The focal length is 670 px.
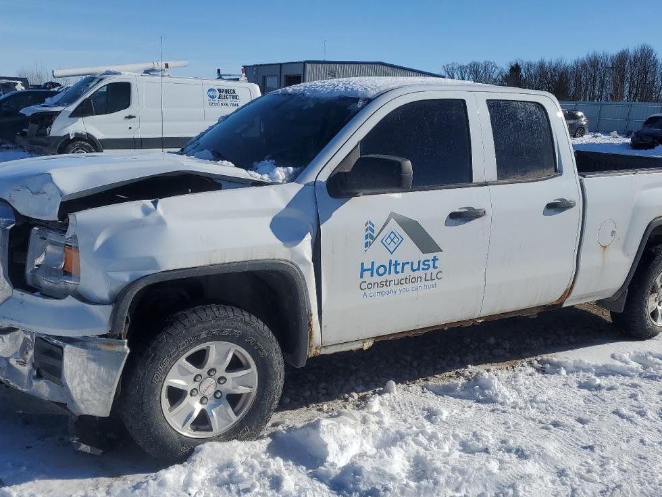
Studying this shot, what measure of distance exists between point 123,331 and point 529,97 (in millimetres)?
3066

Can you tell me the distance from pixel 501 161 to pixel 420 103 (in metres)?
0.68

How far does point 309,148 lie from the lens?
386 cm

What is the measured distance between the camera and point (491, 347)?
17.1 feet

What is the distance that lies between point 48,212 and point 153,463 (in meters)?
1.38

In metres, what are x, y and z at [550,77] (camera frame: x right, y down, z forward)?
(20.76, -16.11, 63.21)

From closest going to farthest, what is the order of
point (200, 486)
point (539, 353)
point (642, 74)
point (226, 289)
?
1. point (200, 486)
2. point (226, 289)
3. point (539, 353)
4. point (642, 74)

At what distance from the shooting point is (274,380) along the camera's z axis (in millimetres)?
3563

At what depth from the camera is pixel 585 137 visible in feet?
117

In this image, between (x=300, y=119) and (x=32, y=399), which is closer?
(x=32, y=399)

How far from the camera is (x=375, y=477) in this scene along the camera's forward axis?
3253 mm

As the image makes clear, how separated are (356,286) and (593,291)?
213 centimetres

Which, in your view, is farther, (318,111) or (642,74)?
(642,74)

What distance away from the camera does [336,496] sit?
314 cm

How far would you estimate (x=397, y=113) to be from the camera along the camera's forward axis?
397 centimetres

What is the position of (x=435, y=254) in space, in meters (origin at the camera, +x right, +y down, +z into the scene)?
(0.62, 0.04, 3.96)

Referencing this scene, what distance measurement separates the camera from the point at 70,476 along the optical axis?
3313 mm

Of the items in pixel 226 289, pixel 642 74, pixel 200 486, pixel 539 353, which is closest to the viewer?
pixel 200 486

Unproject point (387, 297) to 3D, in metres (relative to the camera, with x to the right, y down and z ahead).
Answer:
(0.33, 0.29, 3.87)

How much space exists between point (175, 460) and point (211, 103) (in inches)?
508

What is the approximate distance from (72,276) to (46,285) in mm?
166

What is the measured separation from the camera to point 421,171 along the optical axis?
398 centimetres

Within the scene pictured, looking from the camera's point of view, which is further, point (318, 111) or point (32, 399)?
point (318, 111)
